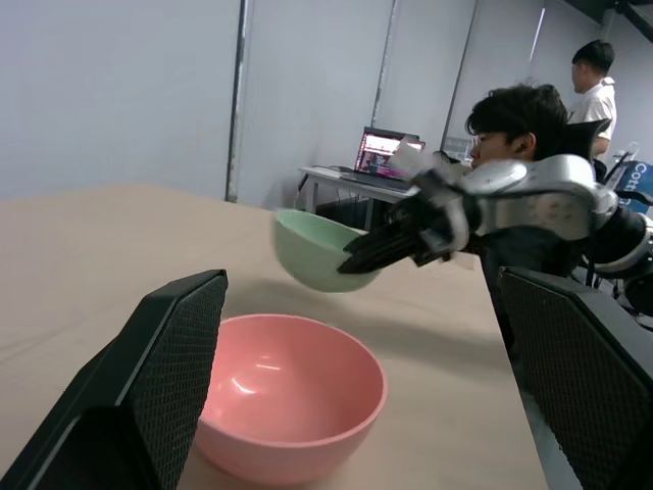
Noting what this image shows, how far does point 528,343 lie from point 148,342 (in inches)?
3.03

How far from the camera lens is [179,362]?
0.072 meters

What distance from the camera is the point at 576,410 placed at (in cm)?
7.1

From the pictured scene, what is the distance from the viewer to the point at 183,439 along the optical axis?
0.073 metres

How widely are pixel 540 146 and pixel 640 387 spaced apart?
101.7 centimetres

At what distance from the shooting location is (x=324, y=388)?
30.3cm

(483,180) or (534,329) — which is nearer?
(534,329)

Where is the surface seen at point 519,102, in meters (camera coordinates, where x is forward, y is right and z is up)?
(0.929, 0.450, 0.337)

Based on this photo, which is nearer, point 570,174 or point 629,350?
point 629,350

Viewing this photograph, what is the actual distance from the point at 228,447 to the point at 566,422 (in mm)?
175

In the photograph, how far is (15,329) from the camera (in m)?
0.338

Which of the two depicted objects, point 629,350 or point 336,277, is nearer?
point 629,350

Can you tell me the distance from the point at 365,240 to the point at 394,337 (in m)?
0.106

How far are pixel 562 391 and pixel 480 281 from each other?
2.055ft

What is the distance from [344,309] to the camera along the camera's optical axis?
0.463m

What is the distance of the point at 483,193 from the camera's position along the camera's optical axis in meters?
0.372

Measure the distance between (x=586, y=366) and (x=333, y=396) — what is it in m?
0.249

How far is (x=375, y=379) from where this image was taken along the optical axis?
0.278 metres

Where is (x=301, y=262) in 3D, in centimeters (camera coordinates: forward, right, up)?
(42.3, -2.6, -1.7)

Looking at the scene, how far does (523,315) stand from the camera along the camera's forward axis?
90mm

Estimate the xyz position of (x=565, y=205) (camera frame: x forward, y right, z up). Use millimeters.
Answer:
(368, 221, 38)
